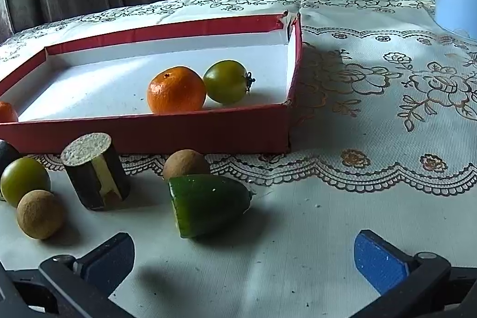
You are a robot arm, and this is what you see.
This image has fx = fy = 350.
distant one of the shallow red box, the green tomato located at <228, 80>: shallow red box
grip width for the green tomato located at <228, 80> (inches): 1.3
